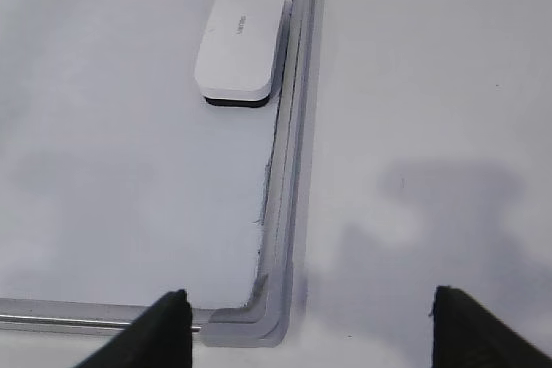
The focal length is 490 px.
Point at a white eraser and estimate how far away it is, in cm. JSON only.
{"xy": [239, 45], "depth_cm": 40.4}
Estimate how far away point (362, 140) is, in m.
0.396
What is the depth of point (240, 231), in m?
0.347
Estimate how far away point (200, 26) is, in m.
0.472
